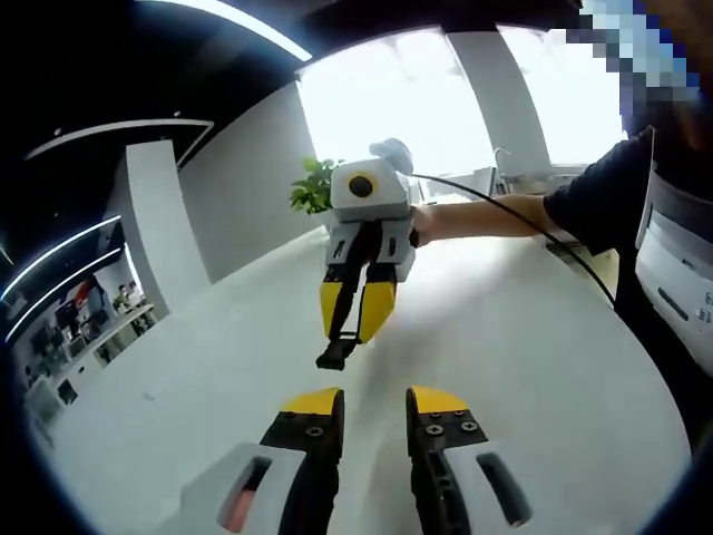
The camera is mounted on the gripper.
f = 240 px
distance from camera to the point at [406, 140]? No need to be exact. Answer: 1952 mm or so.
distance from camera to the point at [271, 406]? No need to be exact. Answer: 187 mm or so.
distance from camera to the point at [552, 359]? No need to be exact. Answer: 137 mm or so.
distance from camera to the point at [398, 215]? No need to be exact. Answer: 231 mm or so.
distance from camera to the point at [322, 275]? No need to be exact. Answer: 532 mm or so.
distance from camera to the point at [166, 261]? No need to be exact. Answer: 1787 mm or so.
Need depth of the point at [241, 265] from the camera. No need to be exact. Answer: The depth is 2797 mm.
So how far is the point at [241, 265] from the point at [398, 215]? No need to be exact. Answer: Somewhere around 3077 mm.
